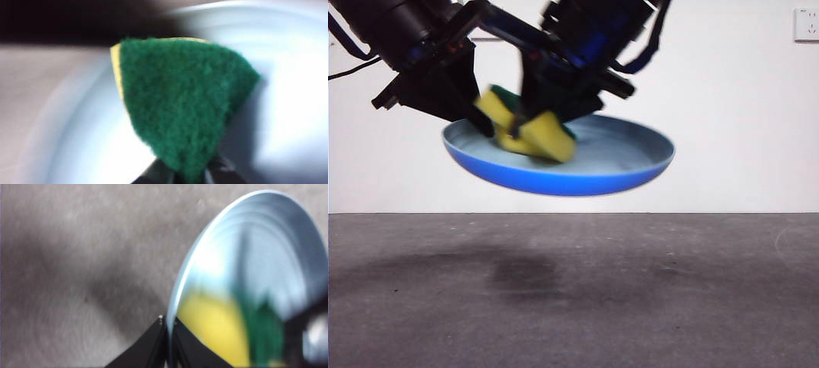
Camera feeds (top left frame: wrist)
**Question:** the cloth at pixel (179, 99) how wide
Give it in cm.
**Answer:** 5.3 cm

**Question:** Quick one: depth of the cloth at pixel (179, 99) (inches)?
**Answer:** 4.7 in

